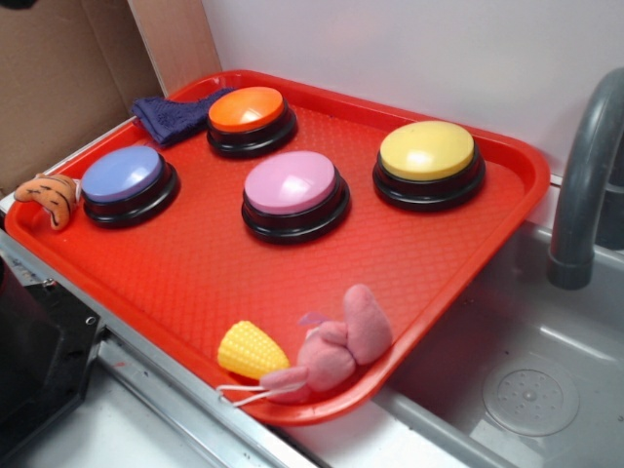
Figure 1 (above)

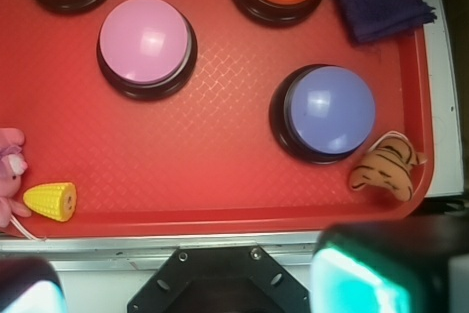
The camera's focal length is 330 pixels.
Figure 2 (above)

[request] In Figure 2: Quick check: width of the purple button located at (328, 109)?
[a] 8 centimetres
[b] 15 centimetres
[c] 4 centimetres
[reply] [a]
